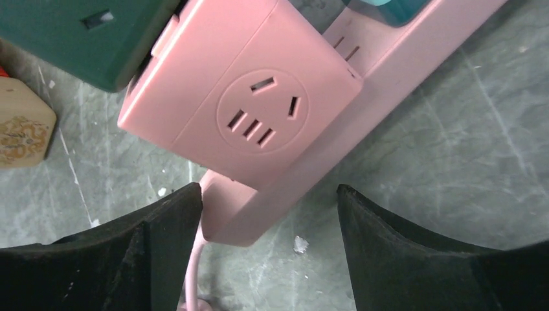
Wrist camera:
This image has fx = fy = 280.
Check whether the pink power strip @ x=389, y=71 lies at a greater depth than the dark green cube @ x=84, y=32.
Yes.
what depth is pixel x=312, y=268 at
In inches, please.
6.5 inches or so.
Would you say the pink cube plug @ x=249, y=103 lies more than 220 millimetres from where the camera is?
No.
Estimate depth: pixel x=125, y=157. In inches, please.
The camera is 8.3 inches from pixel x=125, y=157.
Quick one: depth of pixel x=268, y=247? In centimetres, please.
It's roughly 17.5 centimetres from the lens.
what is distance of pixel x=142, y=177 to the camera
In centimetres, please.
That's 20.8 centimetres.
